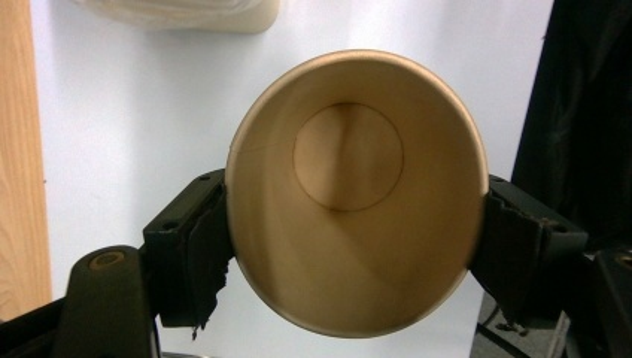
Question: Which is further off, the spot at pixel (535, 152) or the spot at pixel (403, 143)?
Answer: spot at pixel (535, 152)

Question: distance from camera to the spot at pixel (397, 275), in cm? Number only.
Answer: 9.4

Question: Determine whether the spot at pixel (248, 225) or the spot at pixel (191, 78) is closer to the camera.
Answer: spot at pixel (248, 225)

Question: In this image, is the spot at pixel (148, 187) over 82 centimetres away from the camera?
Answer: Nope

Question: How much is the distance from the spot at pixel (535, 152) to the spot at pixel (248, 225), in cm? Number only.
Answer: 36.8

Question: please estimate depth for the spot at pixel (140, 49)
[cm] Number only.
Answer: 32.2

Question: What's the as-the-crow-flies distance from the spot at pixel (140, 49) to the spot at pixel (403, 143), in cm? Number only.
Answer: 30.6

